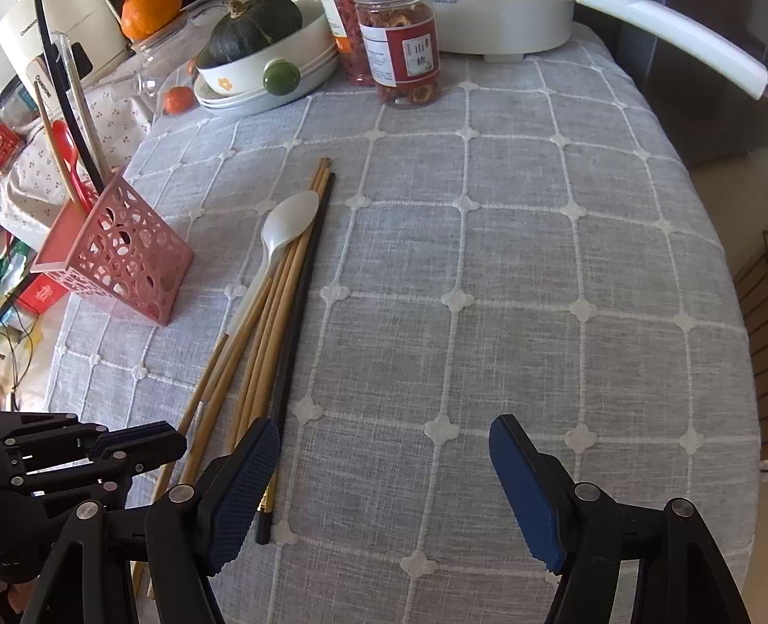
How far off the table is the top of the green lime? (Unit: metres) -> 0.067m.
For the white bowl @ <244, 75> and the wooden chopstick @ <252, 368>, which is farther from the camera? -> The white bowl.
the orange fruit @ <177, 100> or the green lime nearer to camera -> The green lime.
